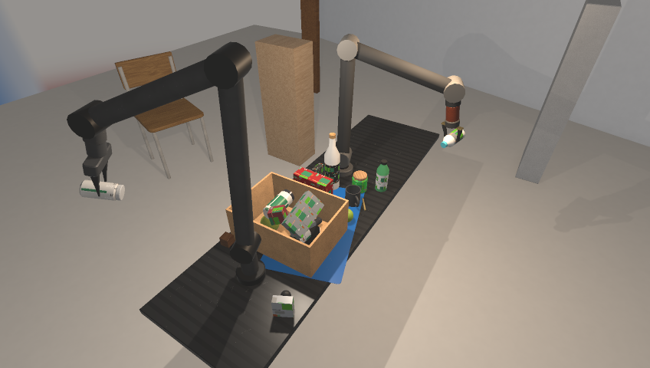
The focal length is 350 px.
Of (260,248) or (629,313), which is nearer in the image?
(260,248)

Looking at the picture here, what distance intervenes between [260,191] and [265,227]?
0.285 meters

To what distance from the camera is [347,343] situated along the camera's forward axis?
1.775 metres

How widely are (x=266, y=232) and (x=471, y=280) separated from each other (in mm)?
1376

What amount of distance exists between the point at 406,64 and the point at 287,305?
1.069 meters

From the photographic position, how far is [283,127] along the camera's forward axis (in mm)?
2863

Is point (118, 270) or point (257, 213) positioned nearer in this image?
point (257, 213)

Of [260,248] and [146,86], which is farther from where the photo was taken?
[260,248]

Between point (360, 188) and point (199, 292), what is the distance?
81.7 cm

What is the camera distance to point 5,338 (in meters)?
1.794

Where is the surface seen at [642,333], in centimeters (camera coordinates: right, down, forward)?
(165.2, 77.5, 181.9)

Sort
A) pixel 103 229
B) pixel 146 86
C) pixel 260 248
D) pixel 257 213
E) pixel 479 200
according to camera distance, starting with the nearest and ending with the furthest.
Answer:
pixel 146 86 → pixel 260 248 → pixel 257 213 → pixel 103 229 → pixel 479 200

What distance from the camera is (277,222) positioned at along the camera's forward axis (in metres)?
1.385

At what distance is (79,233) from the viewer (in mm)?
2382

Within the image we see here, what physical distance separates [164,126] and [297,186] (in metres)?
1.592

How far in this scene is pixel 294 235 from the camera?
1362mm

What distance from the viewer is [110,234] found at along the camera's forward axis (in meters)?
2.376

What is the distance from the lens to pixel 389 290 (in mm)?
2021

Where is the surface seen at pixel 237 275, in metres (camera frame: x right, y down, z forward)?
(-0.329, 0.343, 1.310)

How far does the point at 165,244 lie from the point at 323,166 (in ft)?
4.082

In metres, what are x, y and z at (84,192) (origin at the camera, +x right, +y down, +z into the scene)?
(-0.814, 0.027, 1.184)

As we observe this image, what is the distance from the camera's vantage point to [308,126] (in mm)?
2916

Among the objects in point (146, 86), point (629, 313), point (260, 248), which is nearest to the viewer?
point (146, 86)
